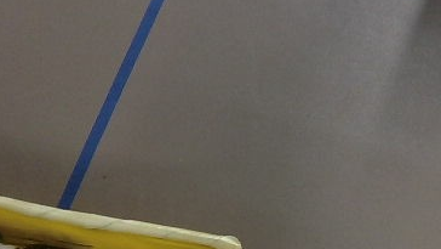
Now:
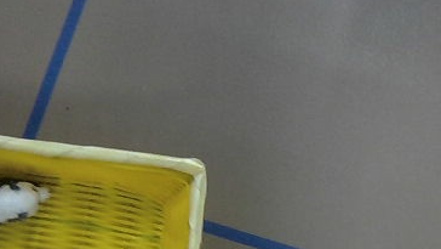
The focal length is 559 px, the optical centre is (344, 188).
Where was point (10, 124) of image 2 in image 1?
[48, 192]
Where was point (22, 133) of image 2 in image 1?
[58, 200]
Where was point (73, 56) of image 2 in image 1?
[115, 129]
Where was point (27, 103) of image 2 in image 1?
[67, 173]
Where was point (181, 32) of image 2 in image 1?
[220, 109]
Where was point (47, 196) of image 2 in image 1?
out of view
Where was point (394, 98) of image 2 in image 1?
[424, 180]
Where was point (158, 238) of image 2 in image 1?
out of view
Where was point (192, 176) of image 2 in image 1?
out of view
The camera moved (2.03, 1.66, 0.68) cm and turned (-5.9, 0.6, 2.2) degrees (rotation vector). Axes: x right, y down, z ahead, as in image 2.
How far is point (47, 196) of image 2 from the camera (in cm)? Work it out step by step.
Same point in image 1: out of view, so can't triangulate
Estimated depth ≈ 42.4 cm
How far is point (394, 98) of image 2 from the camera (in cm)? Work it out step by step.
Same point in image 1: (424, 180)
Lens distortion: small
Corrected for the turn = (424, 180) rotated by (5.9, -0.6, -2.2) degrees = (417, 119)
Shift in x = 417 - 394 = 23 px
Pixels from centre = 417 - 344 = 73 px
Depth = (focal length · move right - pixels from centre · move ahead) / shift = (559 · 2.03 - 73 · 0.68) / 23 = (1134.77 - 49.64) / 23 = 1085.13 / 23 = 47.2 cm
